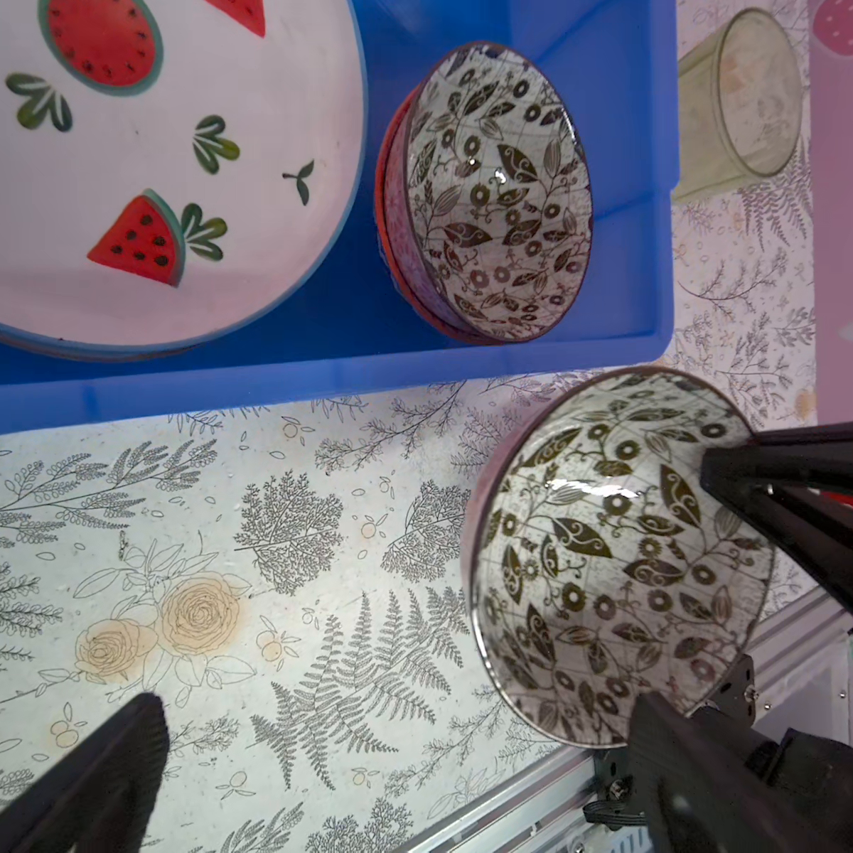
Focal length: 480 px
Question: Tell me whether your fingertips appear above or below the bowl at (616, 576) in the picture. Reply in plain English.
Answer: The fingertips appear below the bowl at (616, 576) in the picture.

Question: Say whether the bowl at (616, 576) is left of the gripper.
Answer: No

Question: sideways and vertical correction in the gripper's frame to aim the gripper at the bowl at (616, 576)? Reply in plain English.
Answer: To line the gripper up with the bowl at (616, 576) in its own frame, it should move 94 mm right and 50 mm down.

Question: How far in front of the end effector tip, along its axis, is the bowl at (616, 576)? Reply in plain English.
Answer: The forward offset of the bowl at (616, 576) from the gripper's fingertips along the approach axis is 96 mm.

